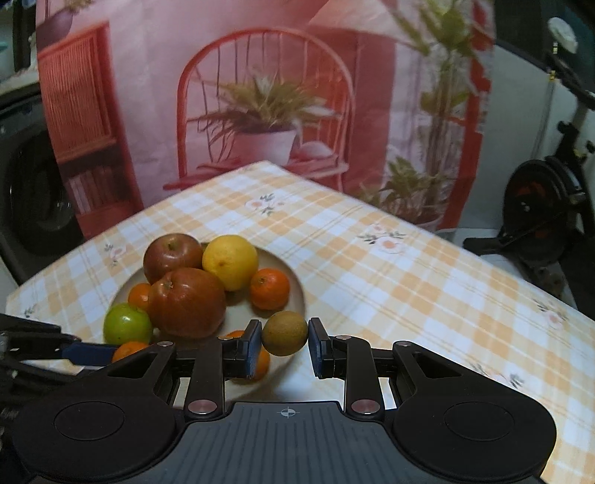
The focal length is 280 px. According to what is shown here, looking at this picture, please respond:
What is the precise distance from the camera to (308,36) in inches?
18.07

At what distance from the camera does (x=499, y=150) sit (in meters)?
0.999

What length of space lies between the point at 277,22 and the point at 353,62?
0.658 feet

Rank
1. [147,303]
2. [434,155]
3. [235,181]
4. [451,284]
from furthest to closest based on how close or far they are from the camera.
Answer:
[434,155] > [235,181] > [451,284] > [147,303]

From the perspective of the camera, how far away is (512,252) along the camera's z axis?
1026 mm

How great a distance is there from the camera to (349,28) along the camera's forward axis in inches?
17.86

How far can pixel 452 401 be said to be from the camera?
0.051 meters

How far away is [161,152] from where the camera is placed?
0.564 meters

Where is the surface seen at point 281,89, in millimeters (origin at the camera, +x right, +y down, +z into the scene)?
(-8, -380, 533)

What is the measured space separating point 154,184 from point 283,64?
0.411 metres

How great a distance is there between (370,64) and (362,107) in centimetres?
11.6

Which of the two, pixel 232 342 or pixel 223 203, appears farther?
pixel 223 203

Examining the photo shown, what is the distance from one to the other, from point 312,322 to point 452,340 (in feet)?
0.613

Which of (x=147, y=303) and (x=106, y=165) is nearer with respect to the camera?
(x=147, y=303)

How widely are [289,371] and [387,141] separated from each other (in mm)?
666

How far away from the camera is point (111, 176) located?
55.4cm

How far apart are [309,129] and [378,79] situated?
226mm

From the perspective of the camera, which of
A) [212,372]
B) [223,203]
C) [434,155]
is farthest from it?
[434,155]

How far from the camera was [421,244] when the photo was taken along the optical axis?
0.361 m

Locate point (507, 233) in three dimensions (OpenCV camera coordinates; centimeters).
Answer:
(111.1, -13.5, 105.2)

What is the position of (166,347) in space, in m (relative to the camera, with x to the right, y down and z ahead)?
(-0.042, 0.031, 0.089)

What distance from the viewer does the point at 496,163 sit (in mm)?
1044

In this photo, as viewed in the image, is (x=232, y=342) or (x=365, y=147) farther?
(x=365, y=147)
